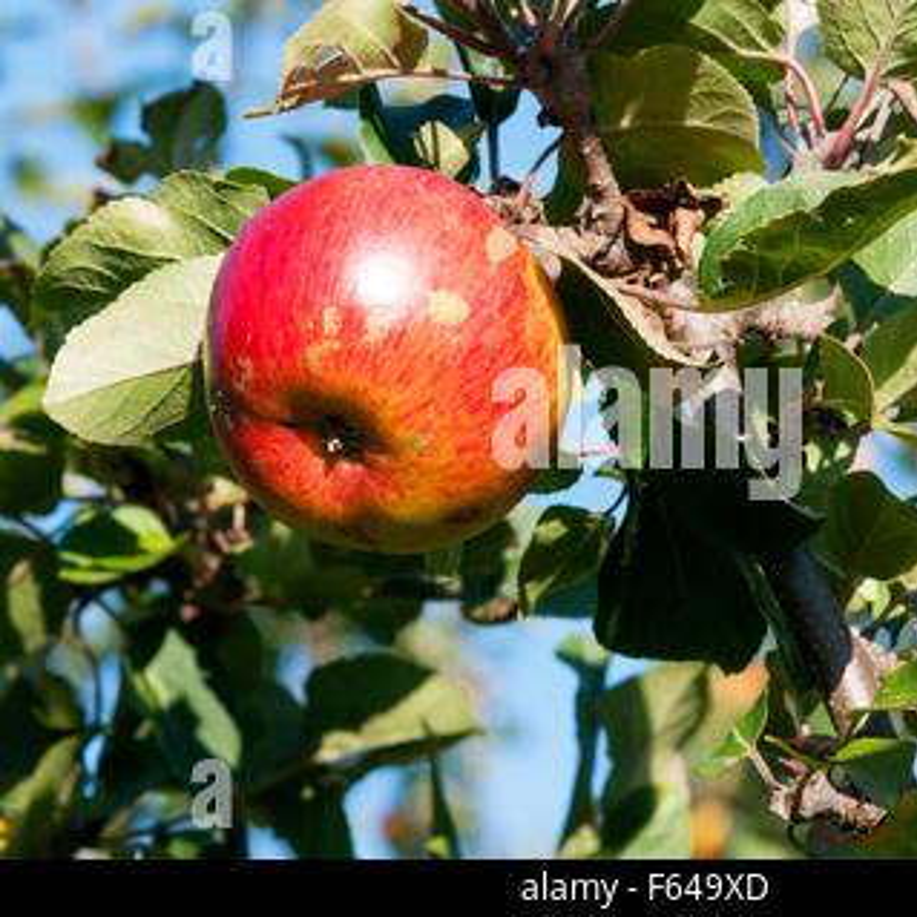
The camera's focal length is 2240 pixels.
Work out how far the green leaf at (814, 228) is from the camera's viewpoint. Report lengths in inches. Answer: Around 16.4 inches.
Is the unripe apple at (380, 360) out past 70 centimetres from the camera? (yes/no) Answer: No.
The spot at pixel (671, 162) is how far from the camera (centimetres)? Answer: Around 48.2 centimetres.
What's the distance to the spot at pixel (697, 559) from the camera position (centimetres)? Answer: Around 47.8 centimetres.
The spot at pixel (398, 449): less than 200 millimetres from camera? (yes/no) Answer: No.
